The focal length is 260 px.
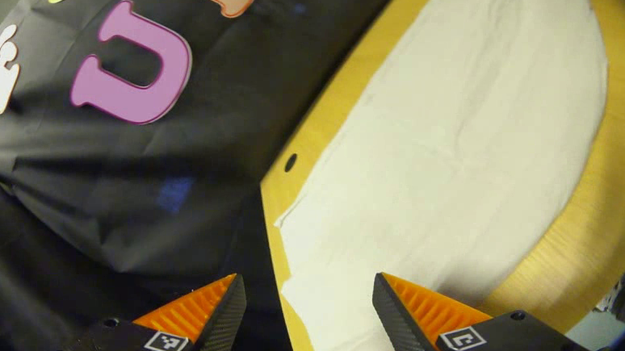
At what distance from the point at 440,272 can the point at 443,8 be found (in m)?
0.45

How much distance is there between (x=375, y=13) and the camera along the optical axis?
601mm

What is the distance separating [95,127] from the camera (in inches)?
17.08

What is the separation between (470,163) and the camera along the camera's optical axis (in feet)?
0.59

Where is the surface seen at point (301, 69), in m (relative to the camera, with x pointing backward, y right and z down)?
(-0.607, -0.027, -0.306)

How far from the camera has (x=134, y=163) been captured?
0.51 m

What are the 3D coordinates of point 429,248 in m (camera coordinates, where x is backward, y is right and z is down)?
(-0.178, 0.091, 0.065)

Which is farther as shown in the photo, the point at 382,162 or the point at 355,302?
the point at 382,162

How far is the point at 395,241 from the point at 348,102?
34.9 centimetres

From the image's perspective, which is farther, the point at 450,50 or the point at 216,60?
the point at 216,60

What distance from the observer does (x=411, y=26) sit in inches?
15.55

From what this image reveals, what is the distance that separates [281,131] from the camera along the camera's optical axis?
26.81 inches

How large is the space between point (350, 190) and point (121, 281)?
66.4 cm

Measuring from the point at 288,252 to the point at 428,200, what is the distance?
9.96 inches

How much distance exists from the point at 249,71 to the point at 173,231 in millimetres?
505

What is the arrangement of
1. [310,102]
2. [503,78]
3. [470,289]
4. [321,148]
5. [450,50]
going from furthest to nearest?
[310,102] > [321,148] > [450,50] > [503,78] > [470,289]

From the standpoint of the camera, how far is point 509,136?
5.98 inches

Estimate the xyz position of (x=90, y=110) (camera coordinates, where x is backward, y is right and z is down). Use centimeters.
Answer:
(-41.3, -51.1, -16.7)

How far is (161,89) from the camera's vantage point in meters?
0.47

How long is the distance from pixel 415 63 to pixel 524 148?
0.25 metres

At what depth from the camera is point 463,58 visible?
232mm

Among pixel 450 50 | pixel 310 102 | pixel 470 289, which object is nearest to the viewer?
pixel 470 289

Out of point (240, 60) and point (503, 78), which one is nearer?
point (503, 78)
